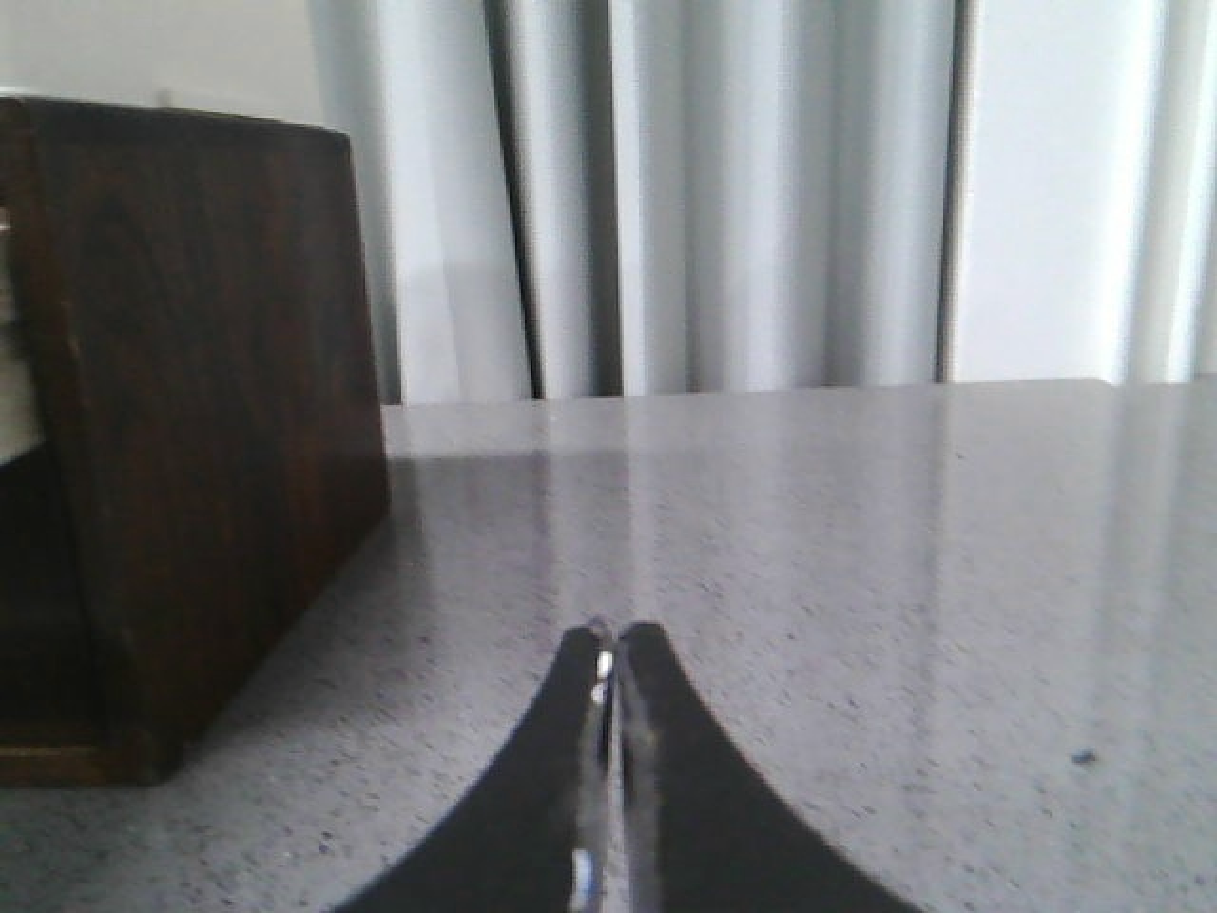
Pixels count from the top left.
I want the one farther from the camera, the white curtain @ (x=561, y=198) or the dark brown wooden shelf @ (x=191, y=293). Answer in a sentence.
Comparing the dark brown wooden shelf @ (x=191, y=293) and the white curtain @ (x=561, y=198), the more distant object is the white curtain.
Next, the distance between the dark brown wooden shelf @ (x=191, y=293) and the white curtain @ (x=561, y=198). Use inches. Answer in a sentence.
Going straight from the dark brown wooden shelf @ (x=191, y=293) to the white curtain @ (x=561, y=198) covers 17.4 in.
